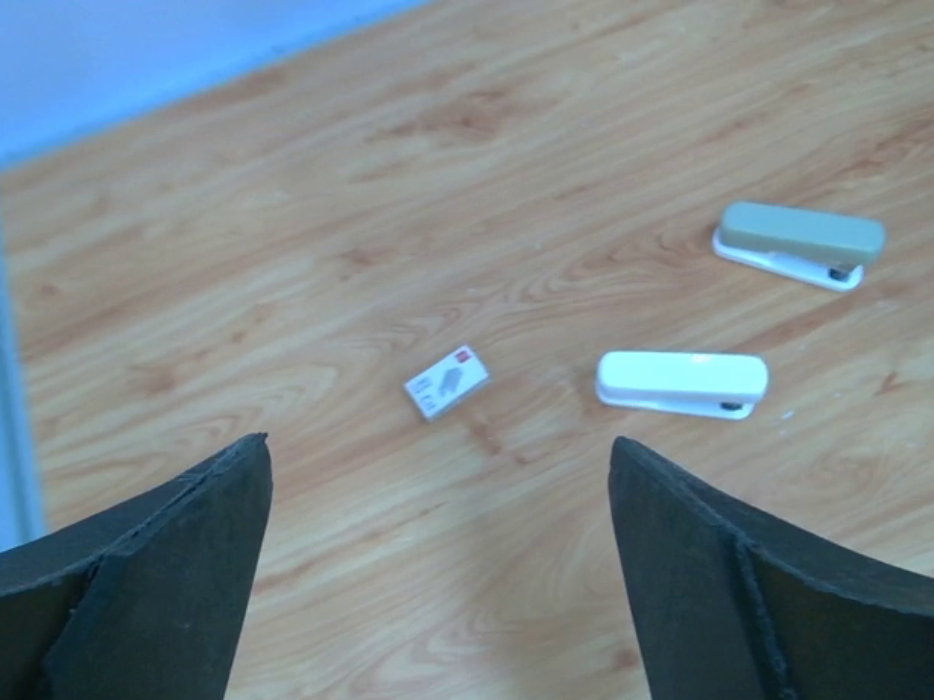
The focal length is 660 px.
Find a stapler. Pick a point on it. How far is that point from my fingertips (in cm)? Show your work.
Where the fingertips would meet: at (438, 448), depth ≈ 14.9 cm
Stapler: at (814, 246), depth ≈ 44.8 cm
Forward = object depth − fingertip depth = 44.8 − 14.9 = 29.9 cm
Right of the fingertips ≈ 25.6 cm
Down from the fingertips ≈ -10.3 cm
Distance = √(forward² + right² + down²) = √(29.9² + 25.6² + (-10.3)²) = 40.7 cm
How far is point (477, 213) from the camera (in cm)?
53.7
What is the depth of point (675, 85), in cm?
56.3
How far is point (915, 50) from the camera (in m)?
0.550
